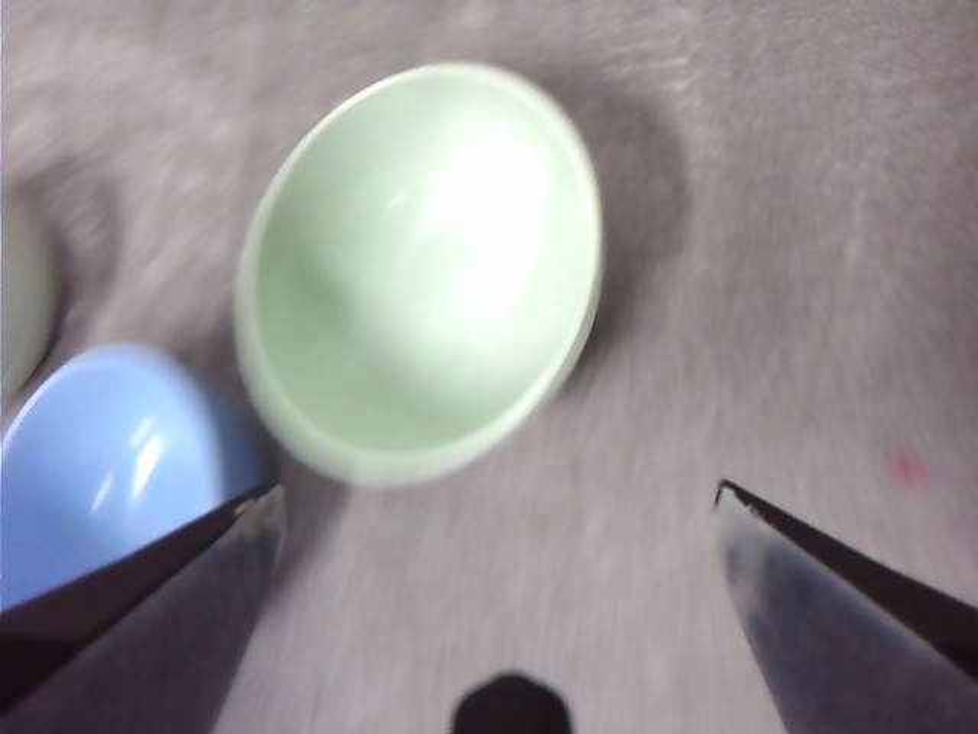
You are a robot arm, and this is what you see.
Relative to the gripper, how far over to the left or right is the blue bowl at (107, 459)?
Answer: Left by 18.0 cm
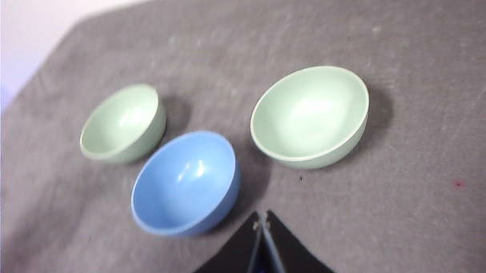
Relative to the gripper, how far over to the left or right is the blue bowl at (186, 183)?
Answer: Left by 9.9 cm
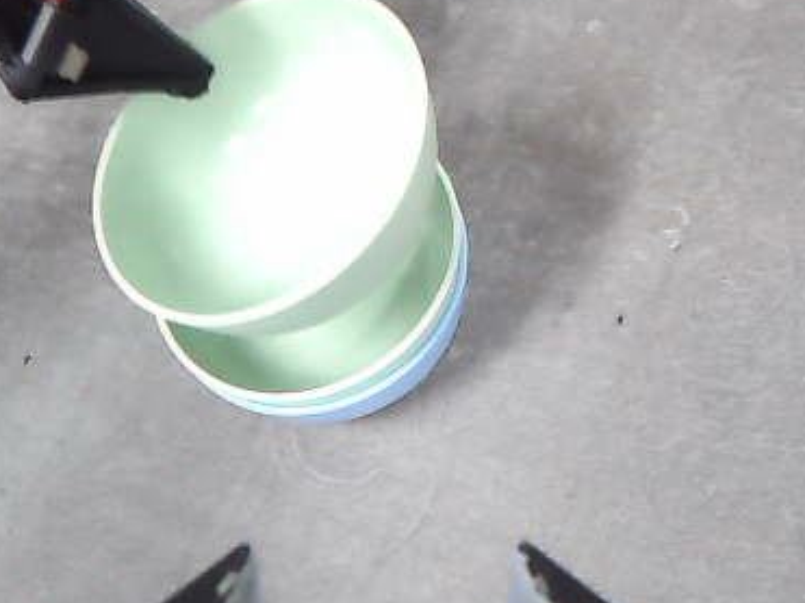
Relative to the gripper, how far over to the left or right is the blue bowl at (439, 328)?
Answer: Right by 2.2 cm
